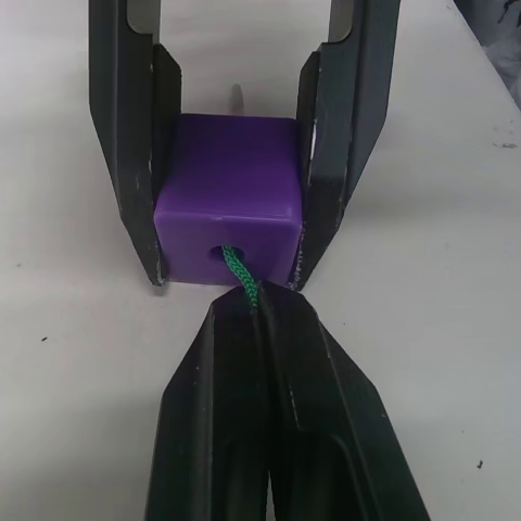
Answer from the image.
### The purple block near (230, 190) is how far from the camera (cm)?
8.8

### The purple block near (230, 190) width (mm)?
29

